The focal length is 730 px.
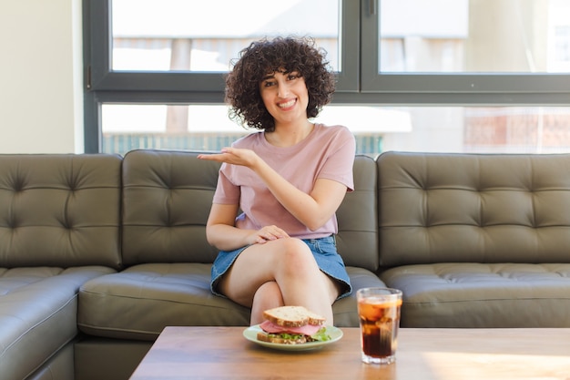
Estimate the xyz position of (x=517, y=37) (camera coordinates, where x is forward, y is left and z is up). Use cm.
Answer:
(324, -104, 68)

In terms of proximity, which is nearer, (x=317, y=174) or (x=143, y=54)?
(x=317, y=174)

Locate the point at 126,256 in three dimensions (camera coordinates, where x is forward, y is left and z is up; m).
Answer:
(2.65, 0.58, -0.24)

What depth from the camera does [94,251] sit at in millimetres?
2623

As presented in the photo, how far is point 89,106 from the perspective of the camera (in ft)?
10.5

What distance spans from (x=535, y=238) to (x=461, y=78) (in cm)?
87

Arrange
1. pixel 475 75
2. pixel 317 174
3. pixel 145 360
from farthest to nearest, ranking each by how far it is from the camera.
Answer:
pixel 475 75 > pixel 317 174 > pixel 145 360

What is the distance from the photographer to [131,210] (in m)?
2.67

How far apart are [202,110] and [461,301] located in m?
1.60

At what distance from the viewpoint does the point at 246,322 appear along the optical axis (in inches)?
82.1

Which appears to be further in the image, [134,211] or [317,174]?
[134,211]

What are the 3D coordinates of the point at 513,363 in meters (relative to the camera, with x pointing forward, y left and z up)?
(1.36, -0.43, -0.32)

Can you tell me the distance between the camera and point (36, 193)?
2.69m

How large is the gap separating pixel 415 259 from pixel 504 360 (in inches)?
49.7

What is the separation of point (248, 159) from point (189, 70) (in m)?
1.29

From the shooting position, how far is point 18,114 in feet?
10.1

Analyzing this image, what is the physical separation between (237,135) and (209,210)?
70cm

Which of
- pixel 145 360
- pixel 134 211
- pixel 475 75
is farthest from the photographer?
pixel 475 75

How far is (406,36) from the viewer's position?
324cm

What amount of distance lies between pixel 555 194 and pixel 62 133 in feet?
6.60

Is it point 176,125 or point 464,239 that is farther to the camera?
point 176,125

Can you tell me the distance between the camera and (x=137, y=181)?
2.69 meters

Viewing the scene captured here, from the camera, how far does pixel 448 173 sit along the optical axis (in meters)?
2.71
